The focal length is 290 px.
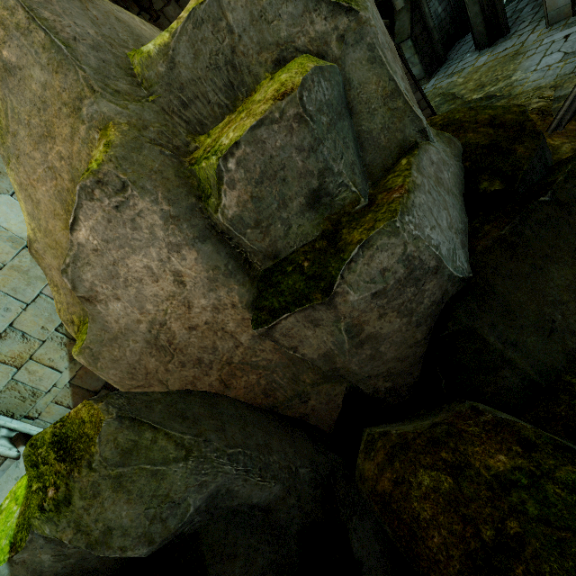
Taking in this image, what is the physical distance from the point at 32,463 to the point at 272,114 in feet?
12.0

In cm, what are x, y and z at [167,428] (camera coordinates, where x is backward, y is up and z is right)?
(-259, -127, -108)

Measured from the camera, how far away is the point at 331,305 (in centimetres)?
279

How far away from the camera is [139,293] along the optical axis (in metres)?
3.25

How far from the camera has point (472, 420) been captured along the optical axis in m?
2.67

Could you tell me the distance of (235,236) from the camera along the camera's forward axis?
10.2ft

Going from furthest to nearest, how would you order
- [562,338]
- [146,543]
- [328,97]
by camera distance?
[562,338] → [328,97] → [146,543]

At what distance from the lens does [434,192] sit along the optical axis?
10.5 feet

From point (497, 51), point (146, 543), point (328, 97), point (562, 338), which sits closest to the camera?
point (146, 543)

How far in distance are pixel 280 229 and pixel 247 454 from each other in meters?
2.29

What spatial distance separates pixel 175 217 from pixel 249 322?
4.72ft

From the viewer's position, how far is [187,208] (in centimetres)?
305

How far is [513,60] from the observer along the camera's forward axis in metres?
11.6

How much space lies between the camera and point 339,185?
2.96 meters

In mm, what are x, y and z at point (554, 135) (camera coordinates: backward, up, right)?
(-7895, 4182, 7315)

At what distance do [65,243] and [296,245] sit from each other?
2.89 m

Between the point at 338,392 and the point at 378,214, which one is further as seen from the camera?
the point at 338,392

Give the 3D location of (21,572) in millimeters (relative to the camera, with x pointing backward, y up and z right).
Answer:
(-2357, -2332, -2184)

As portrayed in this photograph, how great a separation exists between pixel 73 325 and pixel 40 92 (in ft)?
9.16

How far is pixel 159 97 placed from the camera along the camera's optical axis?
10.5 ft

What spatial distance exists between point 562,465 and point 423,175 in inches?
109

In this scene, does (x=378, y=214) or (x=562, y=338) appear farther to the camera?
(x=562, y=338)

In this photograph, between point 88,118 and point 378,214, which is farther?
point 88,118
